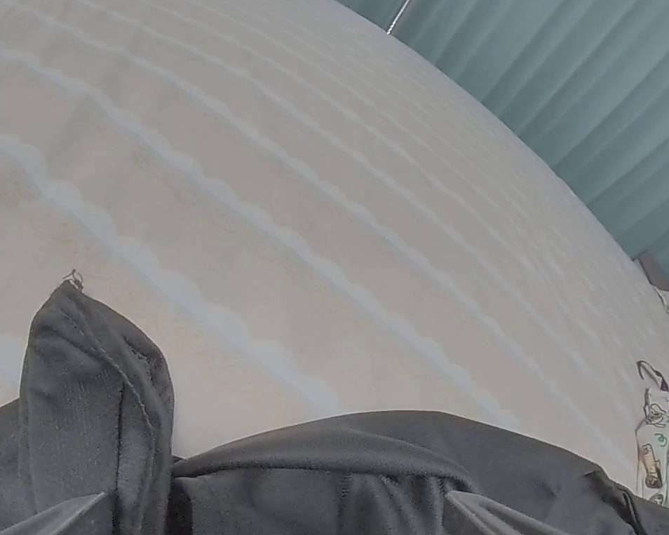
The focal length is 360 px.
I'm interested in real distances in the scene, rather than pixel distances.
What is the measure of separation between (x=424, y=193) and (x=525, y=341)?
171mm

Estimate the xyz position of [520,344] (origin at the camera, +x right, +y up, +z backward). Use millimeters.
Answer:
(166, -63, -306)

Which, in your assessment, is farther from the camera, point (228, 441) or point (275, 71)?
point (275, 71)

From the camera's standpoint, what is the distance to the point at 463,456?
7.34 inches

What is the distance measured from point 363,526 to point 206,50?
42.7 cm

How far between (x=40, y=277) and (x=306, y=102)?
31.1 centimetres

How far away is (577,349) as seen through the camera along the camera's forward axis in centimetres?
37.7

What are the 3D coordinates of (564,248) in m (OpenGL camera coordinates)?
(0.381, 0.040, -0.569)

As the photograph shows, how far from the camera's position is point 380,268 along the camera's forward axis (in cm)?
25.8

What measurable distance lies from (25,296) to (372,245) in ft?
0.717

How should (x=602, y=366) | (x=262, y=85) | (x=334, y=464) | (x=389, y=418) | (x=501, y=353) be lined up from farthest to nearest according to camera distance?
(x=602, y=366) → (x=262, y=85) → (x=501, y=353) → (x=389, y=418) → (x=334, y=464)

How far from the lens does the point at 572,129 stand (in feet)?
3.986

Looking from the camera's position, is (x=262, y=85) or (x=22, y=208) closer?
(x=22, y=208)

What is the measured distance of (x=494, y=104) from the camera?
1287 mm

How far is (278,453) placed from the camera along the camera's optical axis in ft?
0.400

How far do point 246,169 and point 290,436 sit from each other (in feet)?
0.599

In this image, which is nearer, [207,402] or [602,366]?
[207,402]

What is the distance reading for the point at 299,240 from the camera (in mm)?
231

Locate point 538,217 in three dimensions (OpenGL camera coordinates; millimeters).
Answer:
(336, 88, -579)

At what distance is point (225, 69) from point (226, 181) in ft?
0.587

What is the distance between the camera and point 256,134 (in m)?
0.282

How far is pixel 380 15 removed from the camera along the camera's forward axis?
122.7cm

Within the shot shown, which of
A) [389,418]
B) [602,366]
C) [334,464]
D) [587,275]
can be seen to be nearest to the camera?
[334,464]
